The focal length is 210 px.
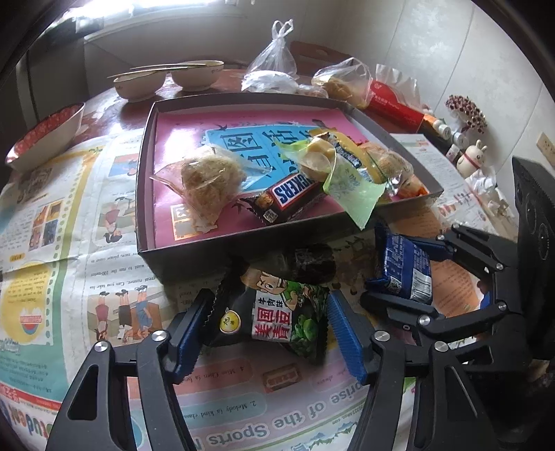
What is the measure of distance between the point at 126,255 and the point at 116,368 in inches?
3.79

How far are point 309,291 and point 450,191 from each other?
37.9 cm

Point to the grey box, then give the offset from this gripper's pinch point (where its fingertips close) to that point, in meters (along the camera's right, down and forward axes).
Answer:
(145,173), offset (-0.101, -0.085, 0.012)

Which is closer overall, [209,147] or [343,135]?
[209,147]

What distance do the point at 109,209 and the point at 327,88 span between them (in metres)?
0.483

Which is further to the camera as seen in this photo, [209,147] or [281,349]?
[209,147]

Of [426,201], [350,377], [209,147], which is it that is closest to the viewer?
[350,377]

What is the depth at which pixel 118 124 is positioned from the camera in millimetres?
243

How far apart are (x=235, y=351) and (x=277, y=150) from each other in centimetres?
19.5

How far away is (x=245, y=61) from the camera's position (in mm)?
917

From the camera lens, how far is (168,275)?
118 mm

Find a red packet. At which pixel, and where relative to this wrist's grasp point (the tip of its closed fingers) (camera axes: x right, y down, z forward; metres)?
(395, 107), offset (0.324, -0.379, 0.293)

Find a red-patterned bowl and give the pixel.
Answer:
(45, 132)

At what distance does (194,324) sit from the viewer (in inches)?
3.34

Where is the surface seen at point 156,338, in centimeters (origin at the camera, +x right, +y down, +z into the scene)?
(-4.7, 4.0, 7.0)

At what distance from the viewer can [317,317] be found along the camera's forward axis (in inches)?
4.51

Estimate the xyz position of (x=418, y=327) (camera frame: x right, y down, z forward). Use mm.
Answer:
(87, 54, 99)

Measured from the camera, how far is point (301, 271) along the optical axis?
12.3cm

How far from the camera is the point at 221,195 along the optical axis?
141 millimetres

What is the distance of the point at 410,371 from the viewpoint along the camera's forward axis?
0.191 feet
